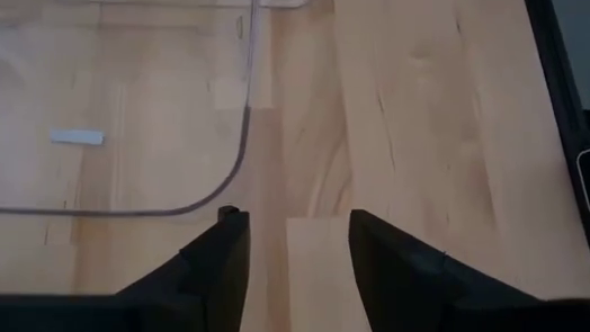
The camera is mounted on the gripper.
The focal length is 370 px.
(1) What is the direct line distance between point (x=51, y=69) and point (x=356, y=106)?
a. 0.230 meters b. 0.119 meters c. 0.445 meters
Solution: a
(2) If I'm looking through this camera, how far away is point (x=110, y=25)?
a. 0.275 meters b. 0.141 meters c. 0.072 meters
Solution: a
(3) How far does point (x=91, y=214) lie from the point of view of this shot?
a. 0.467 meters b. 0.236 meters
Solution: b
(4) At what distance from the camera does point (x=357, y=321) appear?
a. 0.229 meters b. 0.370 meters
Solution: a
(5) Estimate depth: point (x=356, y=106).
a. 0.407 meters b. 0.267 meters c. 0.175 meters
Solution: b
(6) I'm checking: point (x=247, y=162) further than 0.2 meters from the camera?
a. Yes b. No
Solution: a
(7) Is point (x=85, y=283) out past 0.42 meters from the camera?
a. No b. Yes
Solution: a
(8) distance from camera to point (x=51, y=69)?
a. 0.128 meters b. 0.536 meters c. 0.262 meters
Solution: c
